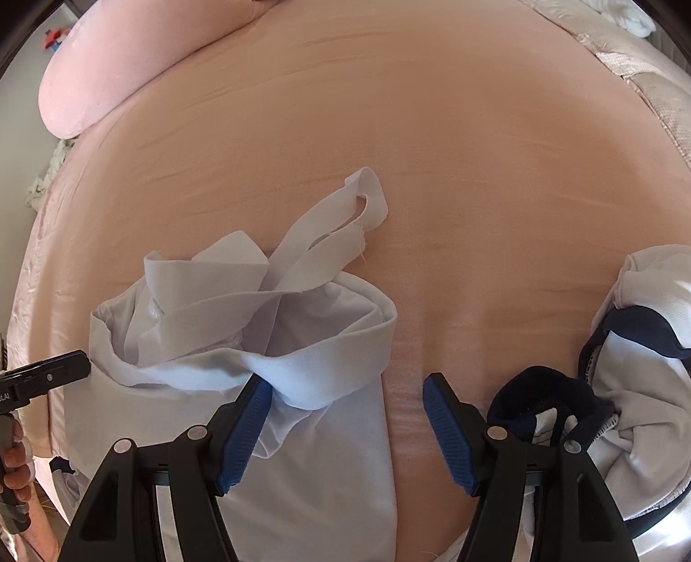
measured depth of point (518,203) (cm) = 12.8
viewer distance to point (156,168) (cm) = 22.2
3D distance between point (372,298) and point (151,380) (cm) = 12.6
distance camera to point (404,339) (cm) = 11.9
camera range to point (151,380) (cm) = 11.8
